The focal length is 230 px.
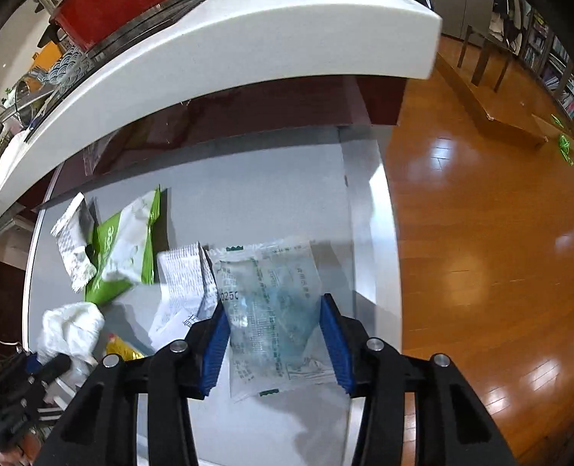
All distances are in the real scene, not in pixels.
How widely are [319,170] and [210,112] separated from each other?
9.1 cm

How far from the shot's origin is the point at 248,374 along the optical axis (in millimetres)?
109

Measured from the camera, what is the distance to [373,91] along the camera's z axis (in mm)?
120

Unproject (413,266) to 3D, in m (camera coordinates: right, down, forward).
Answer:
(0.494, 0.125, 0.809)

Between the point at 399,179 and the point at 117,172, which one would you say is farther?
the point at 399,179

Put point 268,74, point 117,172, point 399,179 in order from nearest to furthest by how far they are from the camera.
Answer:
point 268,74
point 117,172
point 399,179

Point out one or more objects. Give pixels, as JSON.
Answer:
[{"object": "wooden floor", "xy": [497, 218]}, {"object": "clear plastic wrapper", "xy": [273, 305]}]

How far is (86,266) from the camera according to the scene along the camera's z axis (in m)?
0.167

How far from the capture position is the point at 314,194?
168mm

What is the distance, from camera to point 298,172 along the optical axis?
0.582 feet

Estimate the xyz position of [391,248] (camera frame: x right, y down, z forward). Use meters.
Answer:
(0.068, 0.009, 0.140)

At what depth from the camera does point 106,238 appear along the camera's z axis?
18.3cm

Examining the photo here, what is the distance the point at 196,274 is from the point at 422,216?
0.969 meters

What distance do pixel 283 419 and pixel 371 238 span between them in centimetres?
13.4

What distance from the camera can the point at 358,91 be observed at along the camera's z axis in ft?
0.400

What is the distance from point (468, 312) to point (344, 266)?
939 millimetres

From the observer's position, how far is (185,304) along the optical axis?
14.9 cm

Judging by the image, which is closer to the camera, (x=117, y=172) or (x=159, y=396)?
(x=159, y=396)
